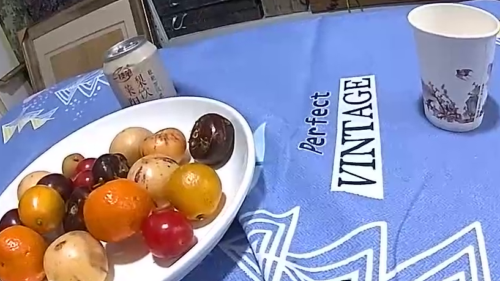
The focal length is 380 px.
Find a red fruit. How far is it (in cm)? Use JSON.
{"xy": [166, 230], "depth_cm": 22.5}
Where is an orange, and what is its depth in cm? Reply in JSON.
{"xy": [114, 210], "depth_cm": 23.1}
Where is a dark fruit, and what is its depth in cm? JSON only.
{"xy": [213, 136], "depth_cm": 28.5}
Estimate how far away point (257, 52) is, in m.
0.452
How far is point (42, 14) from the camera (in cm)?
149.7
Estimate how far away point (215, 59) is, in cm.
47.8
